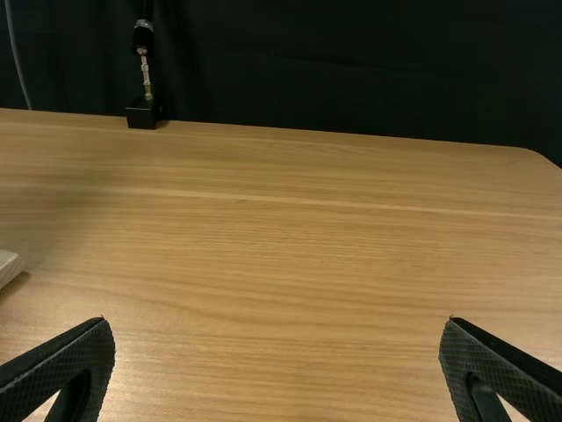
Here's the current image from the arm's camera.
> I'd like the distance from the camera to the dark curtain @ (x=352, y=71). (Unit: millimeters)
638 mm
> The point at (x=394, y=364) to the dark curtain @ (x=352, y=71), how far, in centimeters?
54.5 cm
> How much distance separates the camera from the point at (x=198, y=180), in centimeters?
44.2 cm
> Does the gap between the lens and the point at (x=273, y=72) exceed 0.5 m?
Yes
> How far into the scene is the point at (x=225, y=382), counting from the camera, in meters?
0.230 m
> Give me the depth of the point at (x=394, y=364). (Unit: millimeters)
250 mm
